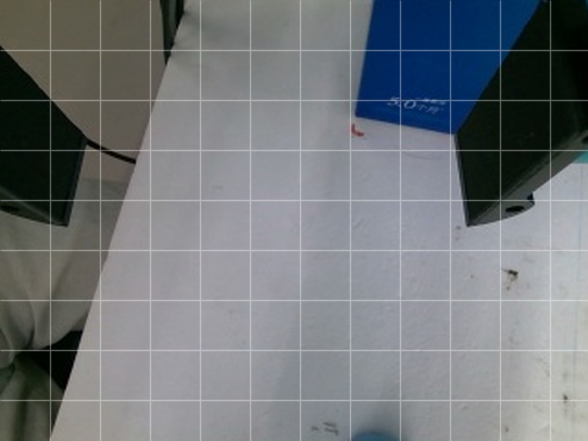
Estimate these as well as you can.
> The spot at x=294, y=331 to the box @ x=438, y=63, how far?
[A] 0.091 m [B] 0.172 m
B
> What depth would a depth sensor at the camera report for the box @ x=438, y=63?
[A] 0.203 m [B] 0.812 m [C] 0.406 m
A
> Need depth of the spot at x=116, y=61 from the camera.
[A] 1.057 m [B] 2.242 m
A
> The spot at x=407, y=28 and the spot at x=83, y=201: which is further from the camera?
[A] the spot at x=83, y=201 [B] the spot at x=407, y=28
A
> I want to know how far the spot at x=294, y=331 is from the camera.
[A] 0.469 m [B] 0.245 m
B
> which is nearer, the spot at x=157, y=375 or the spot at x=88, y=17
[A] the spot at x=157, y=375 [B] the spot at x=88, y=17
A
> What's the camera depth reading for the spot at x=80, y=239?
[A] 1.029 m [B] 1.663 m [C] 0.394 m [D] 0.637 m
C
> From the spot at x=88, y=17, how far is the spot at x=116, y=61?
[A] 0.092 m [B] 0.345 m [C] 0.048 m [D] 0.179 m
D
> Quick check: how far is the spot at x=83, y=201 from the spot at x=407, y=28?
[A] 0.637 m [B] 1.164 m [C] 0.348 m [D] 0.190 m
C
